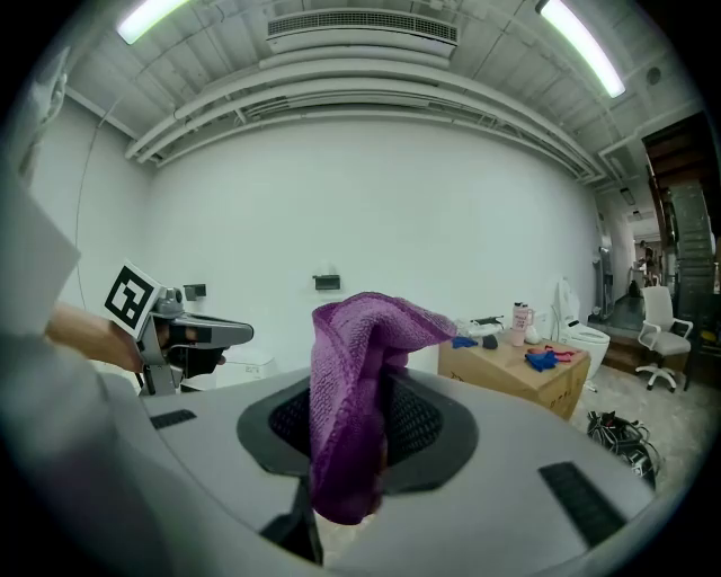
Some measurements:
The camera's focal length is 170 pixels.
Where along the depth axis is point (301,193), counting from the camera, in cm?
Approx. 98.8cm
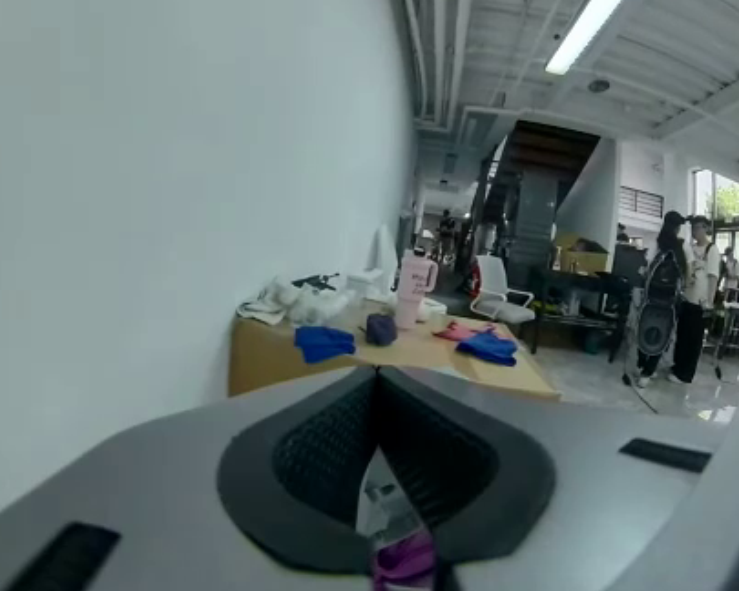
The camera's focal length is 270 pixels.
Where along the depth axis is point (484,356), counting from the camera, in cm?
Approx. 68.1cm
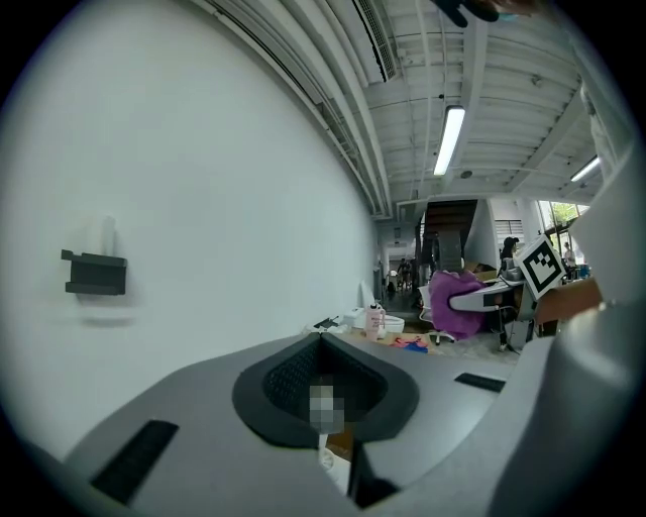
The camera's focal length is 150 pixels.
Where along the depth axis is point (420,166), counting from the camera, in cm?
Approx. 178.3cm
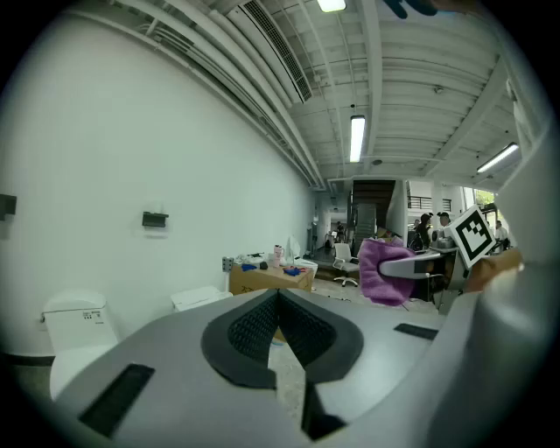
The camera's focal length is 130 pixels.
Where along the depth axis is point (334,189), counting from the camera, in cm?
Approx. 364.4cm
